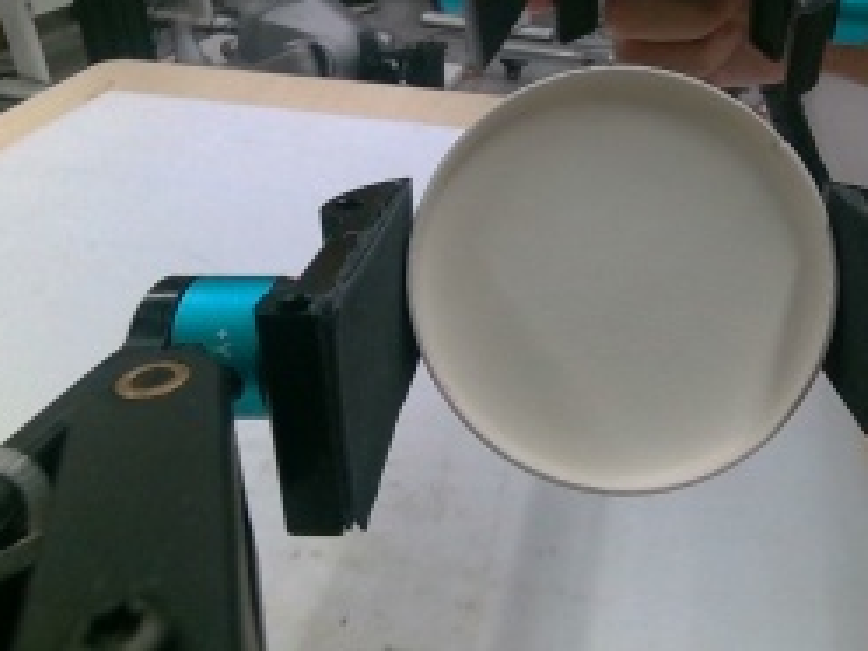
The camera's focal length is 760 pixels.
Camera distance of the white paper cup? No need to be exact.

~87 millimeters.

To pick up the white paper cup, how wide is it across? No need to be exact.

~49 millimeters.

